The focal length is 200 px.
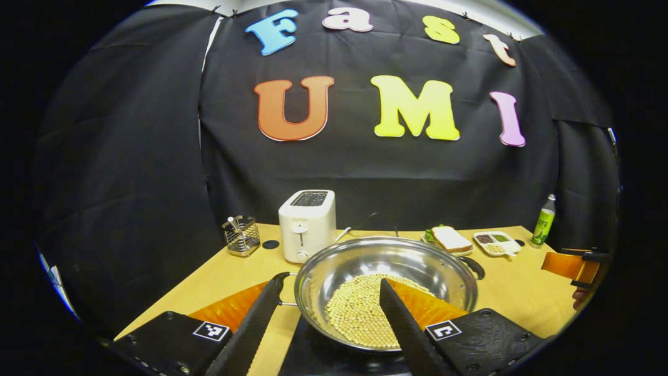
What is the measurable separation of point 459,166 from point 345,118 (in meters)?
0.496

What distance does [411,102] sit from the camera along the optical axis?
0.662 meters

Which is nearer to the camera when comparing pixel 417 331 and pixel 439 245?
pixel 417 331

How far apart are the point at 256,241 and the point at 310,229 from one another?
201mm

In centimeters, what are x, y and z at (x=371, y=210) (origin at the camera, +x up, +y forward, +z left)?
(-9.5, 74.8, -14.3)

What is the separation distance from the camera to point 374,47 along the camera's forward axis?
63.4cm

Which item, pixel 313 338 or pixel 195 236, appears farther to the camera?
pixel 195 236

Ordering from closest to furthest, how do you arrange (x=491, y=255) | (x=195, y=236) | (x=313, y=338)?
(x=313, y=338)
(x=491, y=255)
(x=195, y=236)

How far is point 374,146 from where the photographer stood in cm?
71.1

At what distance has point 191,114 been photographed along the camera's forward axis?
0.611 m

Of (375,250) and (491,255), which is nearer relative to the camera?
(375,250)

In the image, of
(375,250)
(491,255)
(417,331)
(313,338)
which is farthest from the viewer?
(491,255)

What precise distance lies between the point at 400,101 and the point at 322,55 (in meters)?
0.385

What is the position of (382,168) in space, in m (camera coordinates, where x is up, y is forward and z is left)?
(0.084, 0.722, -0.180)

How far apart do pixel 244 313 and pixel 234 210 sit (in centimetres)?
77.1

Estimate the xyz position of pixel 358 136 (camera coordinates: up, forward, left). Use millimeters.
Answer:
(213, 708, -89)

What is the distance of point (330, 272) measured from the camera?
31.6cm

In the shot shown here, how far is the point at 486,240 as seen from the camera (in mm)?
478

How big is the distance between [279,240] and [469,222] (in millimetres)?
766

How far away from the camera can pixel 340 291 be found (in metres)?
0.289

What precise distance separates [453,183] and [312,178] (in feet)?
1.834

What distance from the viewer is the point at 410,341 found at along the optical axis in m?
0.062

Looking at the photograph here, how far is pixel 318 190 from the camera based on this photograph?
2.012ft
